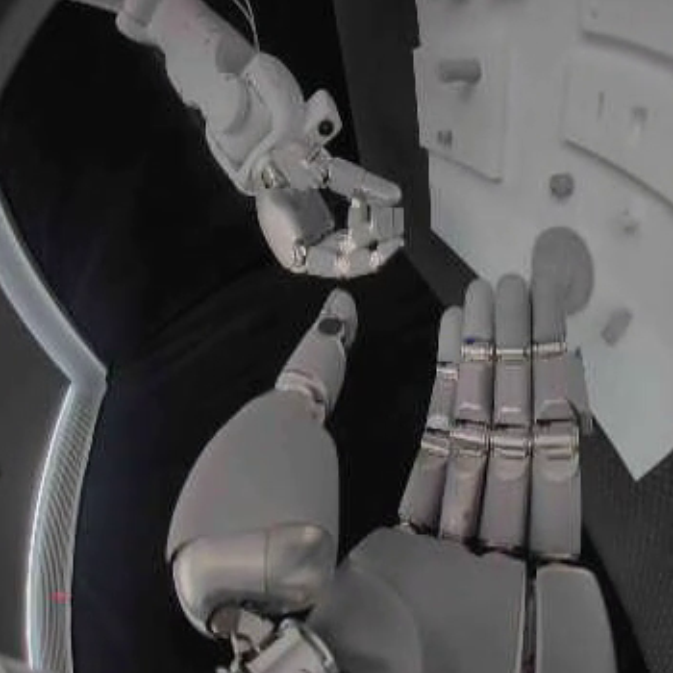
range to pixel x=398, y=179 = 17.7 in
farther one between pixel x=600, y=370 and pixel x=174, y=258 = Pixel x=174, y=258
camera depth of pixel x=462, y=116 = 8.0 in
pixel x=193, y=285 distance from lens = 56.4 in
camera-to-pixel x=395, y=354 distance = 34.6 in
estimated depth of pixel x=160, y=312 = 56.5 in
